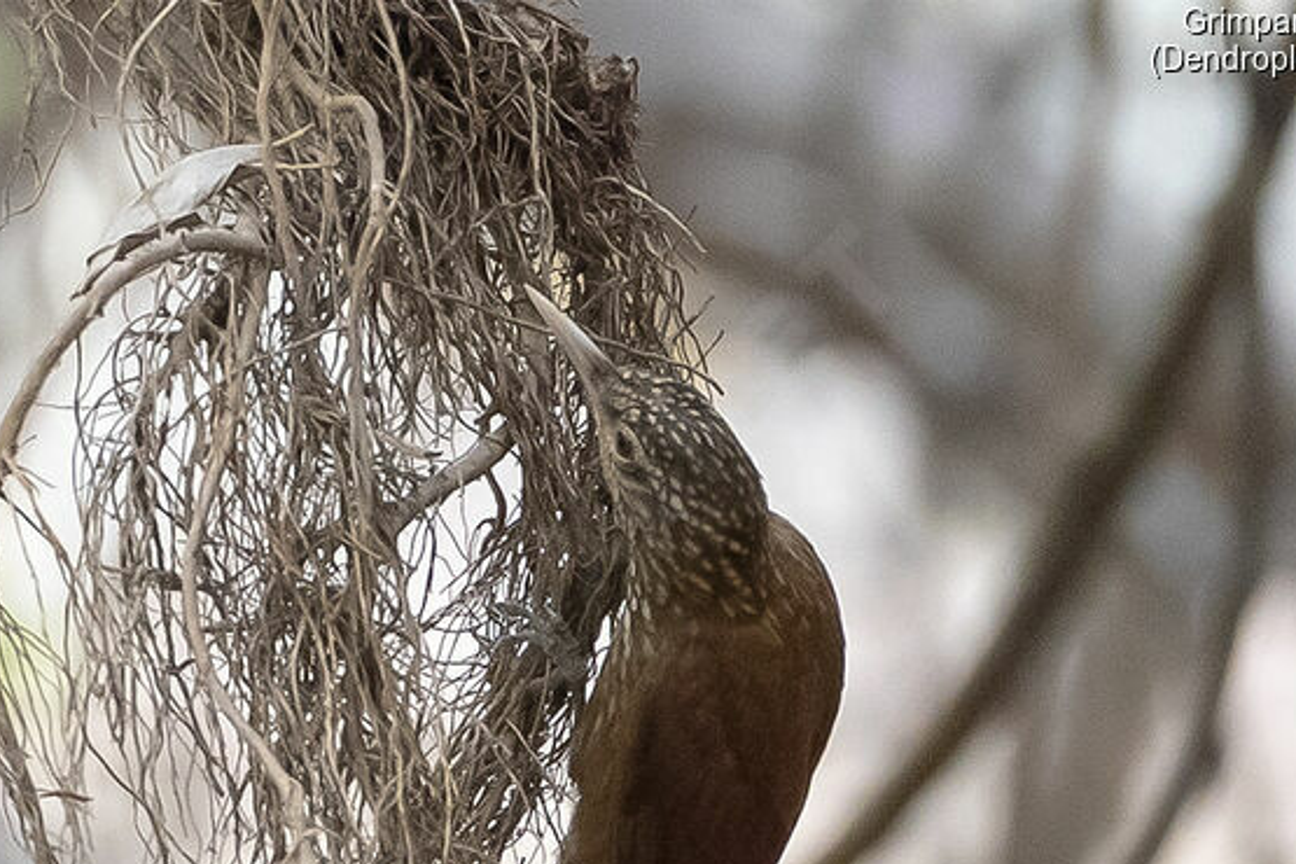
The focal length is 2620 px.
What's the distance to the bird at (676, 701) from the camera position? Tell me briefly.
It's 50.0 cm away.
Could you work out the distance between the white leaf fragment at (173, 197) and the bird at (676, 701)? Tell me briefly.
roughly 13.3 cm
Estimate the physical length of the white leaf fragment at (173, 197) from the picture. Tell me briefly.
Around 3.6 cm, longest side.
